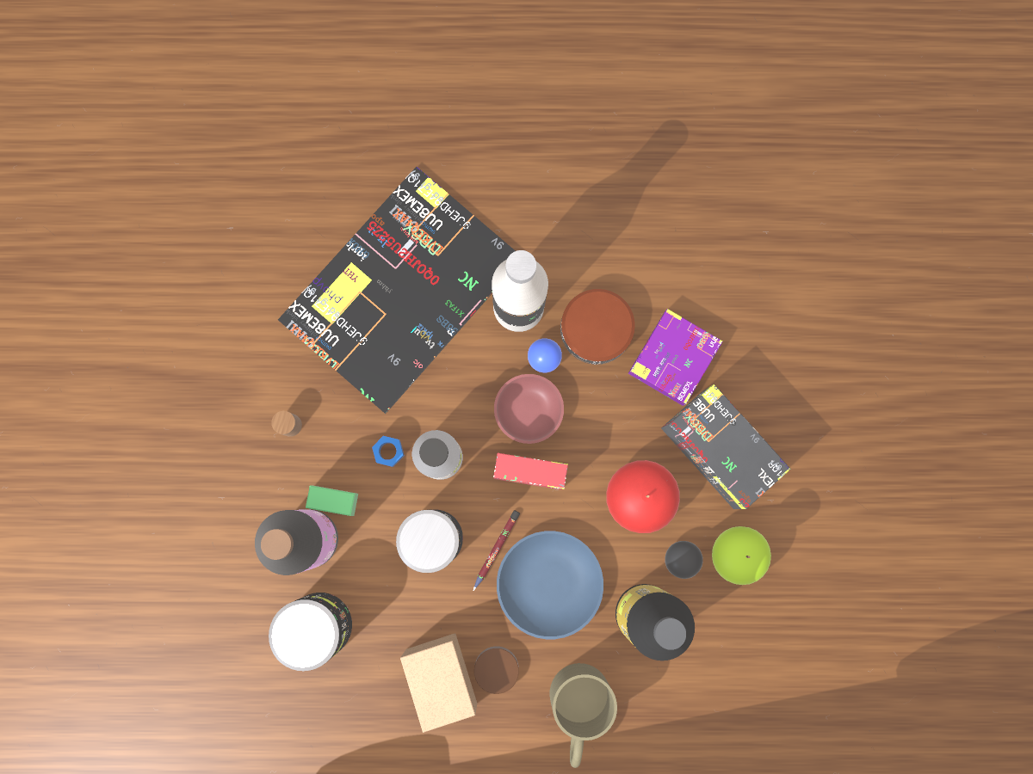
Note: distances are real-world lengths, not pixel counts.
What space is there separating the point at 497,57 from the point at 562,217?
213 millimetres

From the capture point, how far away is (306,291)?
1.323m

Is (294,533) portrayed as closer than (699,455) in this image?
Yes

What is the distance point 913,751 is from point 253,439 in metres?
0.838

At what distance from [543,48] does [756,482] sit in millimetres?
579

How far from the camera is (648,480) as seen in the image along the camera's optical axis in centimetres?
123.9

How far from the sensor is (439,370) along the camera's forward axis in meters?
1.324

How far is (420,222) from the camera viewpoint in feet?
4.373

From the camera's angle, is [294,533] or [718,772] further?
[718,772]

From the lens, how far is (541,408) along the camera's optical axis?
1316 millimetres

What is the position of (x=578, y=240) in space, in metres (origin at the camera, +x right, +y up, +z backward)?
(0.074, 0.175, -1.342)

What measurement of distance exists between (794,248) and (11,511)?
0.967 meters

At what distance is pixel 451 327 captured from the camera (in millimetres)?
1320

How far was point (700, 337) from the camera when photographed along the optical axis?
130.3 cm

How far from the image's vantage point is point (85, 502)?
4.280 ft

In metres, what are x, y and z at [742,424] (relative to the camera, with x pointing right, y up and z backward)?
(0.250, -0.041, -1.246)

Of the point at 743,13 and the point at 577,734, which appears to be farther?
the point at 743,13
